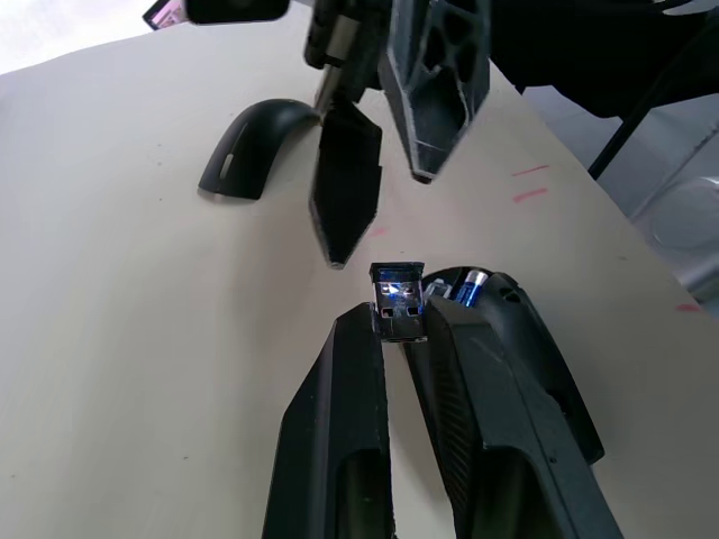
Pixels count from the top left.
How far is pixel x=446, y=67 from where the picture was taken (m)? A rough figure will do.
0.09

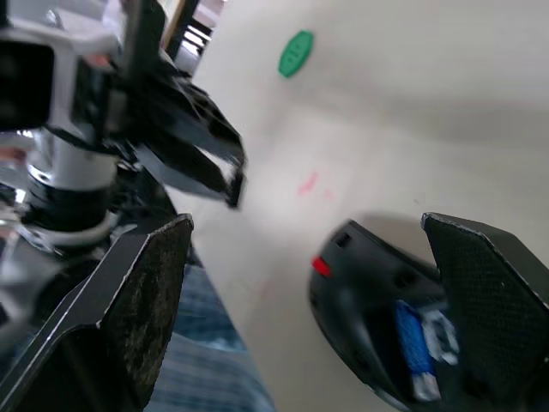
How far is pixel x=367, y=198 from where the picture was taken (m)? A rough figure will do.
0.20

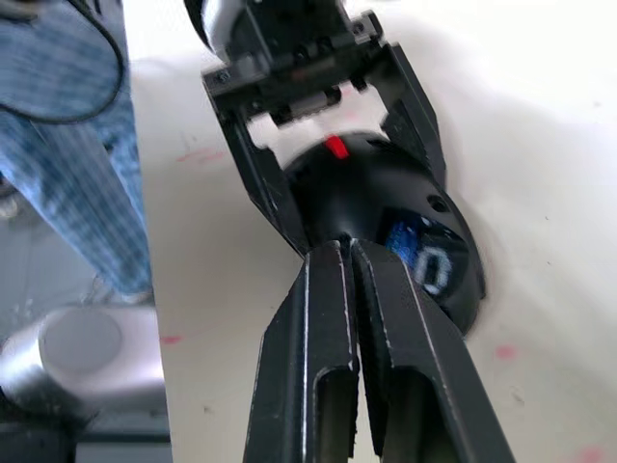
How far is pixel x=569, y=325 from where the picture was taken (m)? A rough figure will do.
0.14

